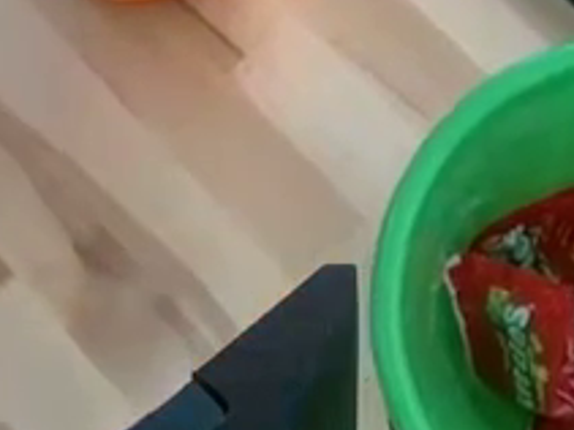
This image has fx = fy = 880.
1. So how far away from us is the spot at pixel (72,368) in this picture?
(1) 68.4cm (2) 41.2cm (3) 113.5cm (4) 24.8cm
2
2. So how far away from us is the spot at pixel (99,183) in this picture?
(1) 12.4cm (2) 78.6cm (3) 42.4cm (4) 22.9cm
3
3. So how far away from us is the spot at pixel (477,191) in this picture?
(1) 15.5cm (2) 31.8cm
2
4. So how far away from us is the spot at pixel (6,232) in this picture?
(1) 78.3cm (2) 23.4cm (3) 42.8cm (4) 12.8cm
3
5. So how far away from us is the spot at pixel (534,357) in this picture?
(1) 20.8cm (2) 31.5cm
2
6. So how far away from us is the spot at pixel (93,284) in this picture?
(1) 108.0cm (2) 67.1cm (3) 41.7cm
3
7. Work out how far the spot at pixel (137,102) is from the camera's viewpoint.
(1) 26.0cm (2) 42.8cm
2
